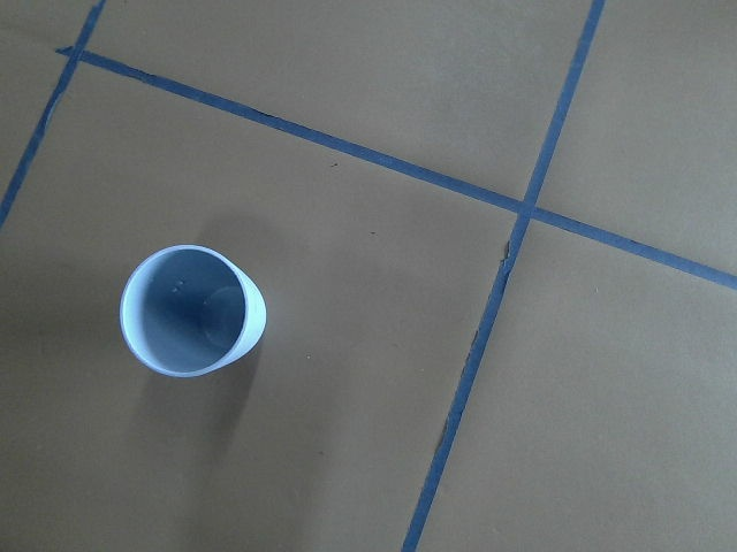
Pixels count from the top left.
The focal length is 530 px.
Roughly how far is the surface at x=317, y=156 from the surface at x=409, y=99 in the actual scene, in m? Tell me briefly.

Somewhere around 0.090 meters.

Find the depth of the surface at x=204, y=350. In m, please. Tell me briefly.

Looks like 0.406 meters.

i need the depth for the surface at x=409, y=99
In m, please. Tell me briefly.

0.441 meters, roughly.

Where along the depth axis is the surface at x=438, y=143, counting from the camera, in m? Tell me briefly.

0.436 meters or so.

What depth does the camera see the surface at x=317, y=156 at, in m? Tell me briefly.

It's roughly 0.436 meters from the lens.

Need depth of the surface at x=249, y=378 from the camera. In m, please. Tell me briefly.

About 0.417 meters from the camera.

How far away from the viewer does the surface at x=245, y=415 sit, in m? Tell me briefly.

About 0.413 meters from the camera.

